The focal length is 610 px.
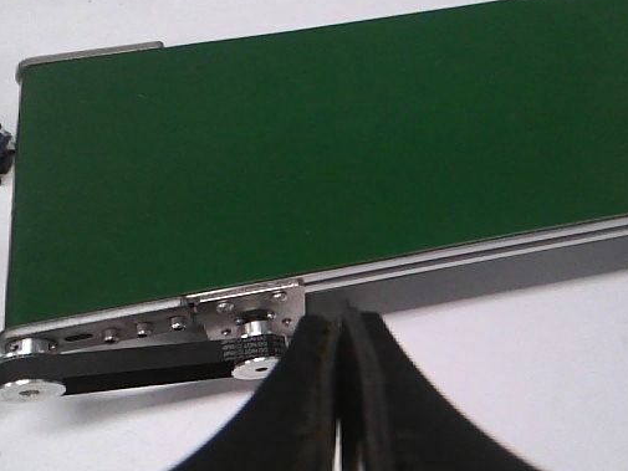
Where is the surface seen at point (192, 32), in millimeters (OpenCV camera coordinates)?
(-88, -147, 442)

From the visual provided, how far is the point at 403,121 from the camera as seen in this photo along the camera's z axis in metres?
0.313

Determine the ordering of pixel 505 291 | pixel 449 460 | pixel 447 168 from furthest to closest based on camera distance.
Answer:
1. pixel 505 291
2. pixel 447 168
3. pixel 449 460

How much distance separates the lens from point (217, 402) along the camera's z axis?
1.051 ft

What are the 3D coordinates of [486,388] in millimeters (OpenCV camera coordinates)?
(91, 80, 320)

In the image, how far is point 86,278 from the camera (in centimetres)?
27.5

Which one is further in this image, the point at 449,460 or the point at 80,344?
the point at 80,344

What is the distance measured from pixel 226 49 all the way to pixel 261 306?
148mm

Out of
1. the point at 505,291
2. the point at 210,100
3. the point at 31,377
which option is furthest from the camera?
the point at 505,291

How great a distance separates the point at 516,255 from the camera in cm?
29.6

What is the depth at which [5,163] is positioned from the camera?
383mm

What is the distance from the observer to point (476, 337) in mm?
334

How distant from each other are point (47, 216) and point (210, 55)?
12.1cm

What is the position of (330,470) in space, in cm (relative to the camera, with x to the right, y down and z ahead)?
(0.2, 2.7, 7.2)

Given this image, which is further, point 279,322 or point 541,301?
point 541,301

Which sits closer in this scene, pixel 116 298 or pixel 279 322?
pixel 116 298

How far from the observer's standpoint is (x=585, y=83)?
323 millimetres

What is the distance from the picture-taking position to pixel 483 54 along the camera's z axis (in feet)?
1.095

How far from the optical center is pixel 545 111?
0.315 metres

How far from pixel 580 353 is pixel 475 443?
0.288 m

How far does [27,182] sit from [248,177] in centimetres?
10.5

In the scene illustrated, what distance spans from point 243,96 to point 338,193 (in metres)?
0.078

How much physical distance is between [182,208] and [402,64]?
0.470 ft
